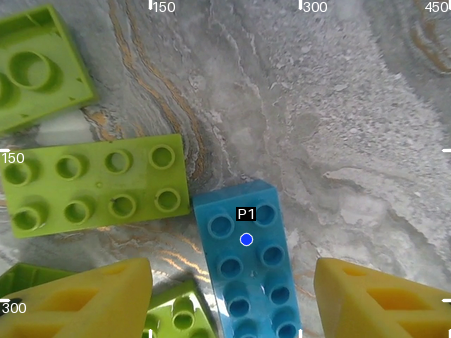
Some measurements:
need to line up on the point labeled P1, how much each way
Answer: 0.5 centimeters right / 0.4 centimeters up
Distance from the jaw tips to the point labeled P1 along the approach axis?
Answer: 1.2 centimeters
